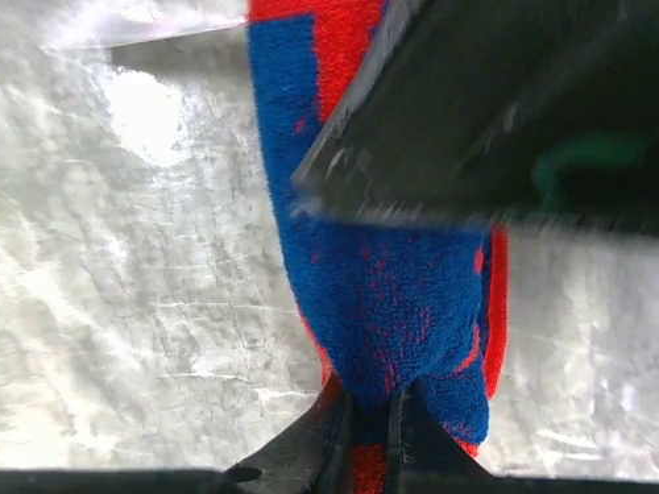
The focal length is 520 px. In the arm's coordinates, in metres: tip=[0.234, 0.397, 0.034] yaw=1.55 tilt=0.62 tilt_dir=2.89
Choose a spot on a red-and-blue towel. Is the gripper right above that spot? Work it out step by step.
Red-and-blue towel: pixel (403, 306)
Spot straight below the gripper: (369, 350)
Error right in the picture ≈ 0.003 m
Error up in the picture ≈ 0.028 m
Picture right, in the arm's axes = (cos(yaw), sin(yaw)) = (cos(1.55), sin(1.55)) = (0.021, 1.000)
Picture up, in the arm's axes = (-sin(yaw), cos(yaw)) = (-1.000, 0.021)
Move = error right · picture right + error up · picture up = 0.003 · (0.021, 1.000) + 0.028 · (-1.000, 0.021) = (-0.028, 0.004) m
Goal = tip + move = (0.234, 0.397) + (-0.028, 0.004) = (0.206, 0.401) m
Distance to move = √((-0.028)² + 0.004²) = 0.028 m
Lined up (within 0.02 m)? 0.028 ≥ 0.02, so no
